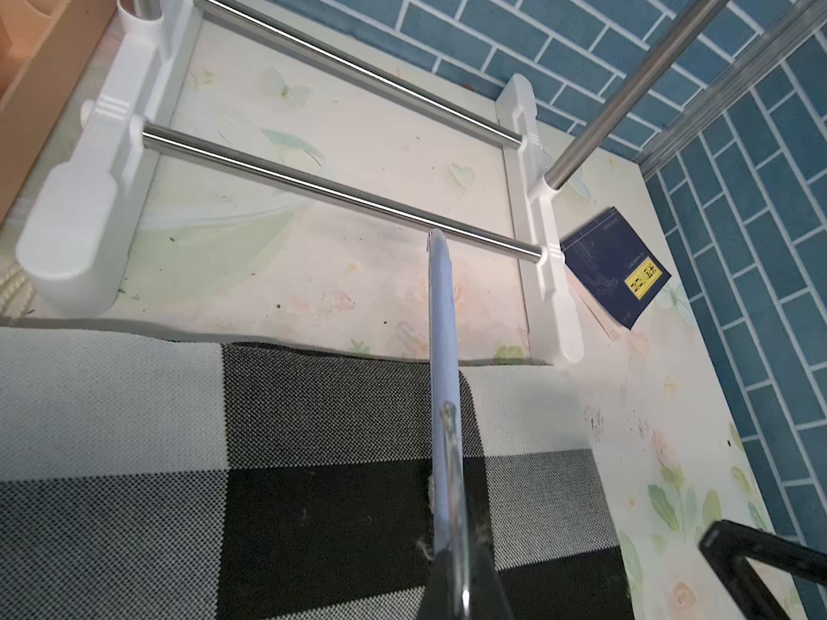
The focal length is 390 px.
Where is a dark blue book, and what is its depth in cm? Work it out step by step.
Location: (612, 262)
Edge pixels: (582, 225), (647, 304)
Apparent size = sqrt((647 - 582)**2 + (304 - 225)**2) = 102 px
Real size ~ 13.3 cm
Distance from the camera = focal length * real size / apparent size = 390 * 13.3 / 102 = 50.9 cm
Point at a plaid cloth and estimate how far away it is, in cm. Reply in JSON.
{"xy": [172, 498], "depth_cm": 20.9}
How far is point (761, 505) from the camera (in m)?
0.508
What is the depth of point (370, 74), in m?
0.403
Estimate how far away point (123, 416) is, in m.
0.213
